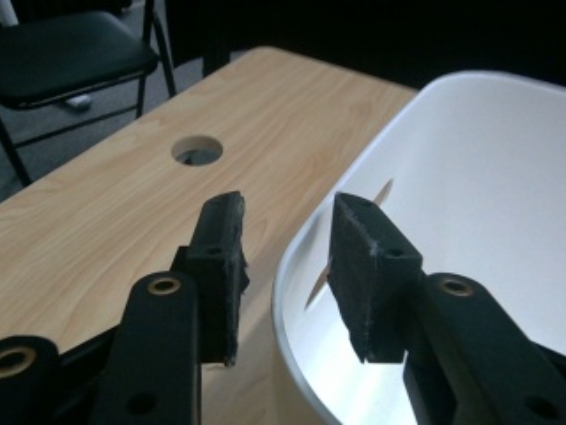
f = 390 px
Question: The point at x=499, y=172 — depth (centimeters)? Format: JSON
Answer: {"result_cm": 22.0}

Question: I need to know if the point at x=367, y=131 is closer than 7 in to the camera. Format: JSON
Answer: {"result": false}

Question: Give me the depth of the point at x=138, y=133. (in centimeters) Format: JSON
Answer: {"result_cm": 37.8}

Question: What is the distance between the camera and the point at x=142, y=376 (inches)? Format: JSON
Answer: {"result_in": 2.0}

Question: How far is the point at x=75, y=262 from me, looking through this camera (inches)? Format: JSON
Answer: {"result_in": 10.4}

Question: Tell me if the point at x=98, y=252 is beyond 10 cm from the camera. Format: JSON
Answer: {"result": true}

